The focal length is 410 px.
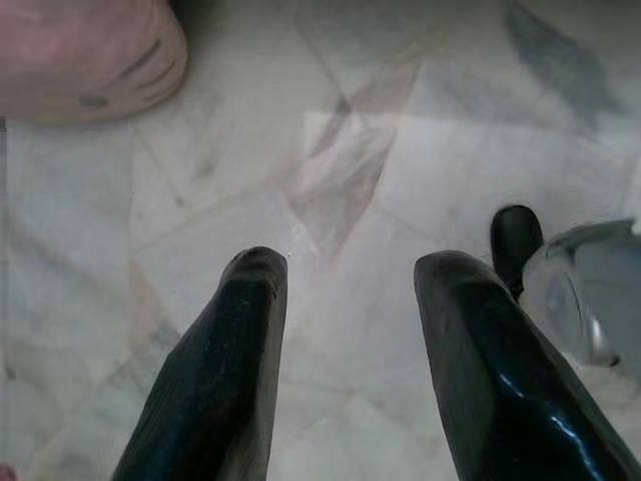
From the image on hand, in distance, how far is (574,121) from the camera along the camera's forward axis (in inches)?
22.33

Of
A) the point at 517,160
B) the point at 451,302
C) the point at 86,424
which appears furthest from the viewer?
the point at 86,424

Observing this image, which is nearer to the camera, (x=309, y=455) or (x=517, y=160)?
(x=517, y=160)

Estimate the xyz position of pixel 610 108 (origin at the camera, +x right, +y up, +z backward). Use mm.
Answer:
(394, 179, -559)

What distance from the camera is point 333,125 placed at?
629mm

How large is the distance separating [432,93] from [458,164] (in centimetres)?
11.2

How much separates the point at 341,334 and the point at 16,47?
55.5 cm

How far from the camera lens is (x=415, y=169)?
61.3cm

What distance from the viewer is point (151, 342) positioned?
28.93 inches

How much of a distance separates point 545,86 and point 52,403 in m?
1.051

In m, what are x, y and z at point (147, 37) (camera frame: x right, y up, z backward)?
(-0.224, 0.253, -0.508)

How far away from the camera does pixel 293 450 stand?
27.32 inches

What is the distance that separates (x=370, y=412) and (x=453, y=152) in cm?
43.1

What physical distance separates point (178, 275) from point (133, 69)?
13.16 inches

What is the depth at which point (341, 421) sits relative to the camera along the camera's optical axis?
67.1 centimetres

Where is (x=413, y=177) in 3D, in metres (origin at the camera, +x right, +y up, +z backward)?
(0.132, 0.092, -0.615)

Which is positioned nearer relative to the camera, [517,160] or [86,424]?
[517,160]

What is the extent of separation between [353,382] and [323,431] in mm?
104

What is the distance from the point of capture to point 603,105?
560mm

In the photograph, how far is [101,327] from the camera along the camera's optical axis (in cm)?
76.4

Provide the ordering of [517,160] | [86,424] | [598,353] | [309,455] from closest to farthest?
1. [598,353]
2. [517,160]
3. [309,455]
4. [86,424]

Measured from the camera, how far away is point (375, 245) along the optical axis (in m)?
0.639

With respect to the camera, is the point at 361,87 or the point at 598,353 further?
the point at 361,87
